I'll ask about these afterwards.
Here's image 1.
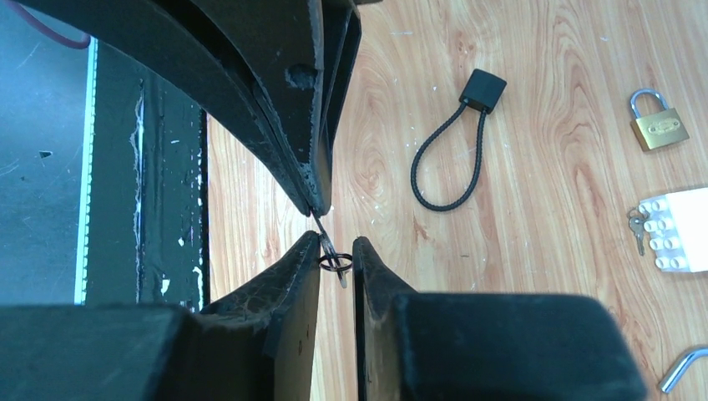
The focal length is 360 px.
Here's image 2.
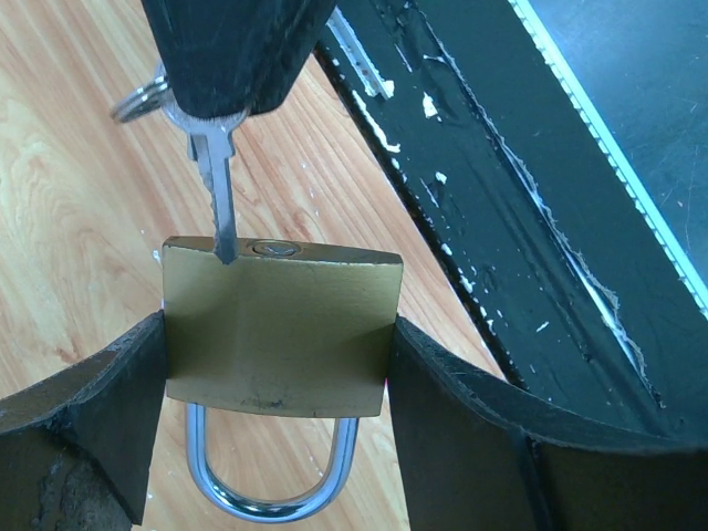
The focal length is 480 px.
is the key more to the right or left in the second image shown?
Left.
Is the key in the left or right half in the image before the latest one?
Right.
